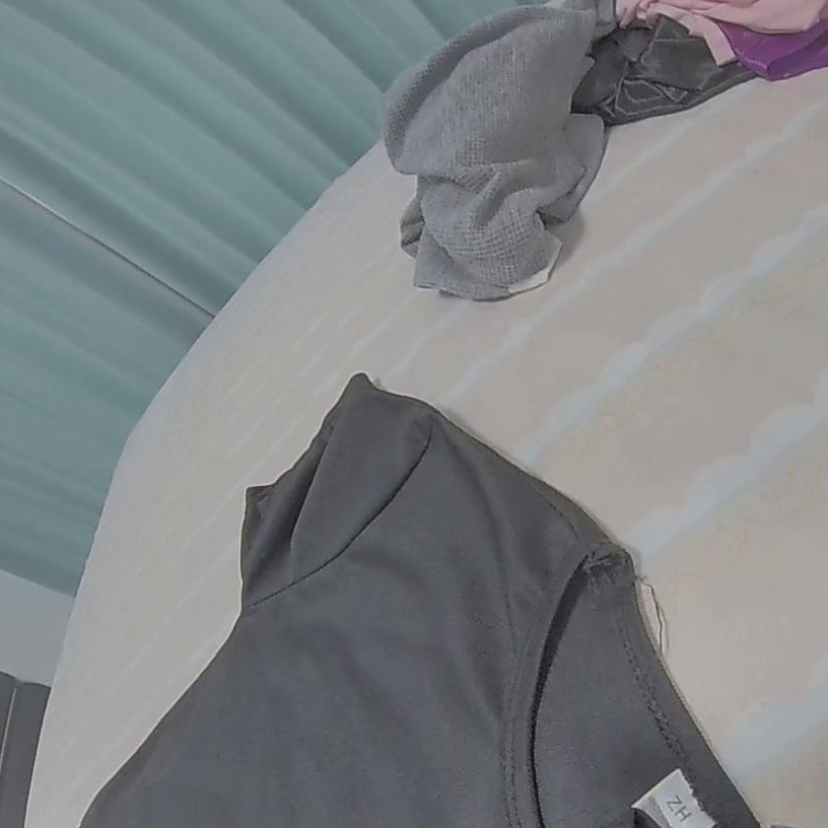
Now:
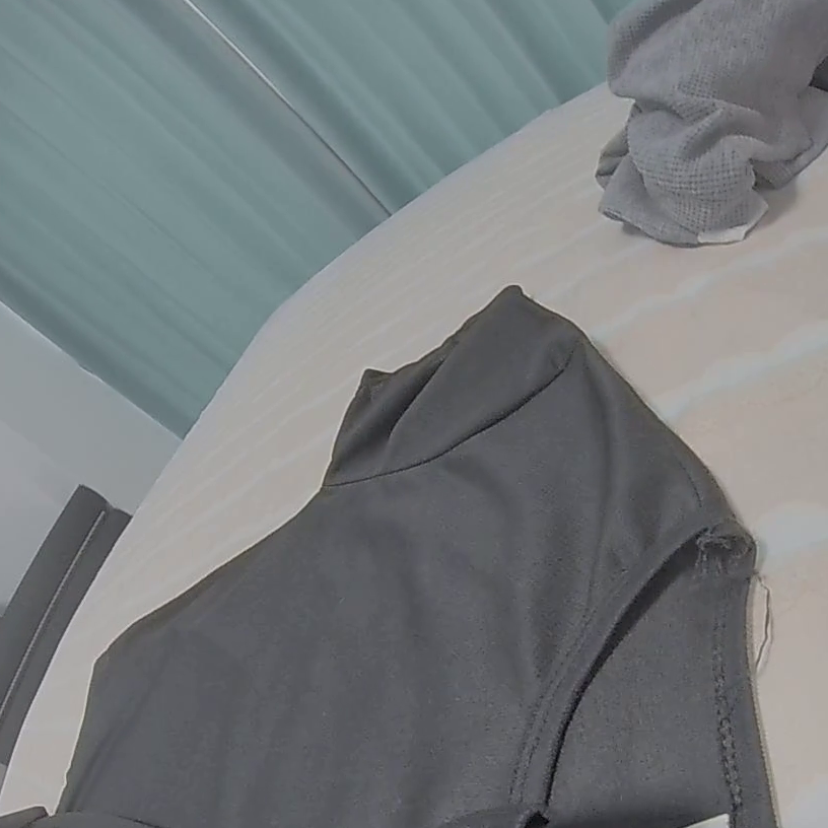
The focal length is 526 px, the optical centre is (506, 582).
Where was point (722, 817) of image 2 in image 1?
[676, 772]
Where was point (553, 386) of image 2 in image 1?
[423, 463]
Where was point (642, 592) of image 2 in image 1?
[554, 621]
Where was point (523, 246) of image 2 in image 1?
[354, 327]
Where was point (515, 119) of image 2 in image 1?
[307, 192]
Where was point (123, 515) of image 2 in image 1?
[40, 688]
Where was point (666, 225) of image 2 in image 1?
[477, 286]
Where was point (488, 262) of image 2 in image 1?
[326, 350]
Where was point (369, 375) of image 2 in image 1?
[252, 493]
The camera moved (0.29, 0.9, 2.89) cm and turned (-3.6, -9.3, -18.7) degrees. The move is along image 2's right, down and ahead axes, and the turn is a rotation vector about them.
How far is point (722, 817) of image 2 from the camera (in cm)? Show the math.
Match in image 1: (676, 772)
Lens distortion: too large to triangulate
Estimated depth ≈ 11.2 cm
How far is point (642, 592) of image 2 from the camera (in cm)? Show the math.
Match in image 1: (554, 621)
Lens distortion: small
Without the rotation = (554, 621) rotated by (3.6, 9.3, 18.7) degrees = (630, 617)
Parallax in y = 617 - 592 = 25 px
Pixels from centre = 617 - 582 = 35 px
Depth = (focal length · move down - pixels from centre · move ahead) / parallax = (526 · 0.9 - 35 · 2.89) / 25 = (473.4 - 101.15) / 25 = 372.25 / 25 = 14.9 cm
